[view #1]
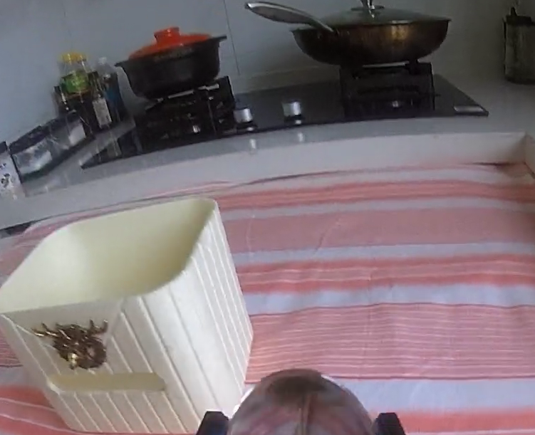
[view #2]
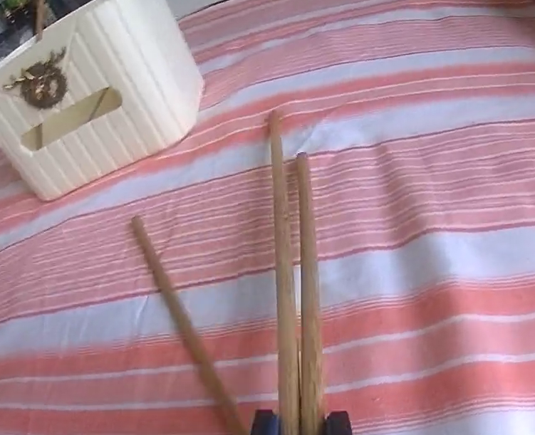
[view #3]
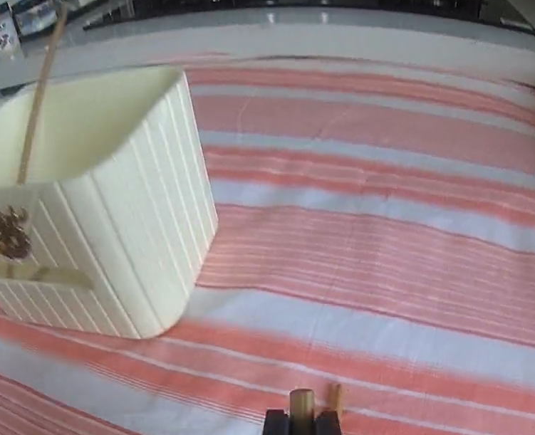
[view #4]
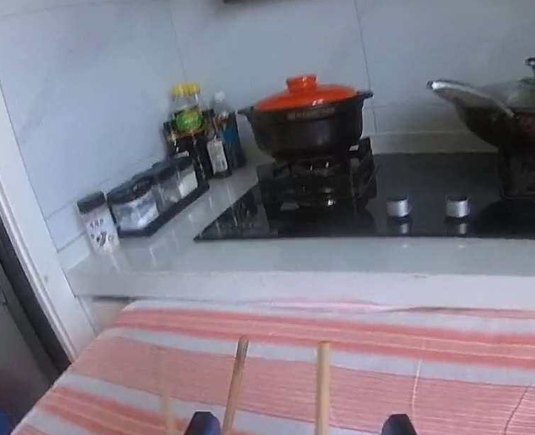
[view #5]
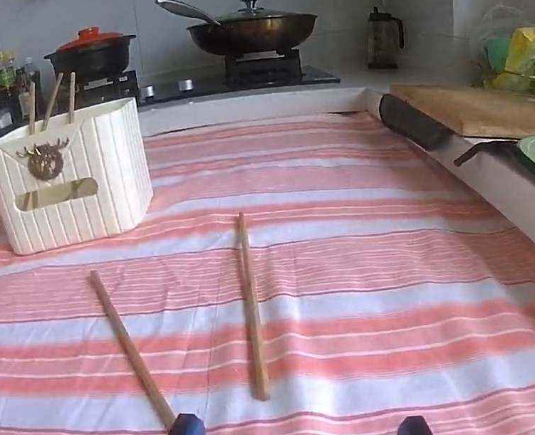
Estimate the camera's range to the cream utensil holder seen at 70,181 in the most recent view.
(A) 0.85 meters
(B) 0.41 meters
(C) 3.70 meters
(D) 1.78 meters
B
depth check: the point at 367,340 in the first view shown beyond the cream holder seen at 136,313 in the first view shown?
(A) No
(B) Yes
B
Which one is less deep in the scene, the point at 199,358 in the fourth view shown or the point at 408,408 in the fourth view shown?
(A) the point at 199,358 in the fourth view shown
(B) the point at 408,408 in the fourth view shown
B
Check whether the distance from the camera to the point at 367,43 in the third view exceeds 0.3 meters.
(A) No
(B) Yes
B
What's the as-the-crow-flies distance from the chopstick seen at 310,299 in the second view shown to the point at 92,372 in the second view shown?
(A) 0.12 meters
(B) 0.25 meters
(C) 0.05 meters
A
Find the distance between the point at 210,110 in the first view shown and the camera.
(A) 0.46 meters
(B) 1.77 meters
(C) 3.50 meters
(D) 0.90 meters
D
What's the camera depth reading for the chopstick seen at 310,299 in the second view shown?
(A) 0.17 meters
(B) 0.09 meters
A
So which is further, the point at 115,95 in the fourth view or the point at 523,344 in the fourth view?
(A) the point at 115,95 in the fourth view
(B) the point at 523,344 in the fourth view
A
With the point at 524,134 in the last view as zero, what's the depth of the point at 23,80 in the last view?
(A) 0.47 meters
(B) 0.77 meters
B
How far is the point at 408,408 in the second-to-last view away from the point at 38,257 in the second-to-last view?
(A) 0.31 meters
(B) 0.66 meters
B
